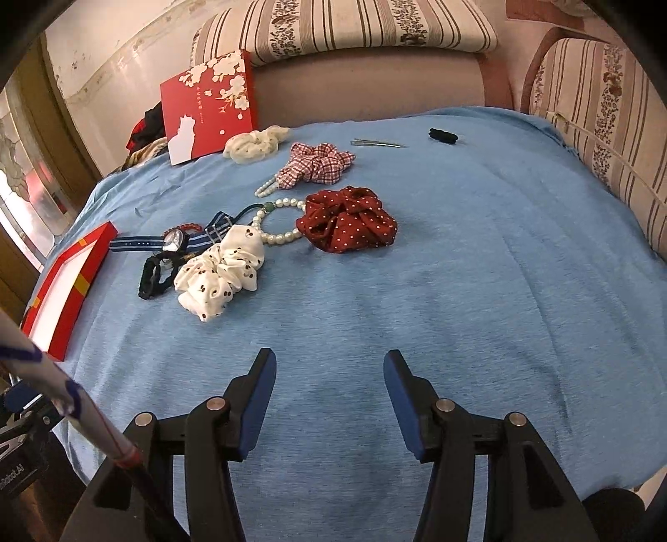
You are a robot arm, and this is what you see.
Out of the metal hair clip at 377,143 and the white dotted scrunchie at 221,271, which is closer in? Answer in JSON.
Answer: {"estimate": "white dotted scrunchie"}
How far is the spot at 470,397 from the checked scrunchie at 319,164? I need it in centimetres. Answer in JSON.
Answer: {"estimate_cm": 27.2}
I'm trying to tell which is farther from the camera, the striped-strap watch at 173,241 or the spot at 470,397. Answer in JSON.
Answer: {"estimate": "striped-strap watch at 173,241"}
What distance is the checked scrunchie at 319,164 from the camera at? I need it in centimetres. Answer in JSON.
Answer: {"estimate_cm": 27.3}
